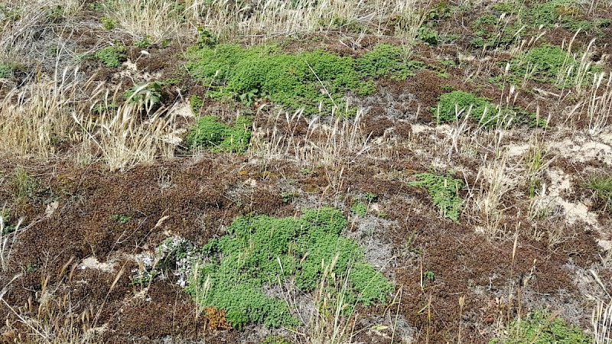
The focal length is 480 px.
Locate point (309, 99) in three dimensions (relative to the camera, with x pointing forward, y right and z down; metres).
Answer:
(6.70, 0.05, -1.00)

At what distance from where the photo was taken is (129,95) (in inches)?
257

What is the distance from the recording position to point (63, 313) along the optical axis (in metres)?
3.84

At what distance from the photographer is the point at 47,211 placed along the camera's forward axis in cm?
479

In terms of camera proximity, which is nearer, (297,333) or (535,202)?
(297,333)

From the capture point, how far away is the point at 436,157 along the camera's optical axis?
585 cm

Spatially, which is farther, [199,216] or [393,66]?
[393,66]

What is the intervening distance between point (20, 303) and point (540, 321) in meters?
4.19

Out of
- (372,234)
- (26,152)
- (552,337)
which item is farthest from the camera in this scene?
(26,152)

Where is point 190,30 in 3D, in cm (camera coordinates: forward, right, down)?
(802, -192, -234)

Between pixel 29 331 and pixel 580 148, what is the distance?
240 inches

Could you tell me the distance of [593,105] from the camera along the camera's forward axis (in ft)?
20.7

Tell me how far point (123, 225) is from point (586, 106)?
610cm

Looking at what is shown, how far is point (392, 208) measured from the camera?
16.3 feet

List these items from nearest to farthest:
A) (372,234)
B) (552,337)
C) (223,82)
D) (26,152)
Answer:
(552,337)
(372,234)
(26,152)
(223,82)

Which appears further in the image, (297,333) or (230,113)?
(230,113)

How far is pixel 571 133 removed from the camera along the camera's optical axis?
617 cm

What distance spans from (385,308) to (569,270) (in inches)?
71.5

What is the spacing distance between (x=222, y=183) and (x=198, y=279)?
4.14 feet

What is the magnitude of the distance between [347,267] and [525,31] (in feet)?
19.5

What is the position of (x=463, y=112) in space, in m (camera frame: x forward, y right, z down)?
(6.44, 2.10, -0.79)

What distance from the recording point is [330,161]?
5.45 meters

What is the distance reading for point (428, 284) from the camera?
4215mm
